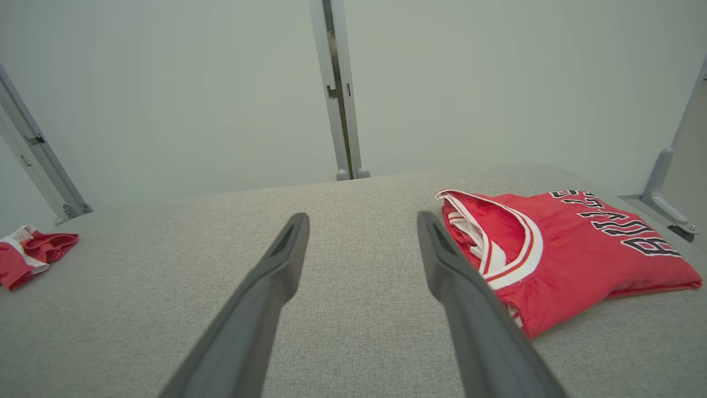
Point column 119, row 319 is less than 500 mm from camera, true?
Yes.
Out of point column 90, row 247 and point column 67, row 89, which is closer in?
point column 90, row 247
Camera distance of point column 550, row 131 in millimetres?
819
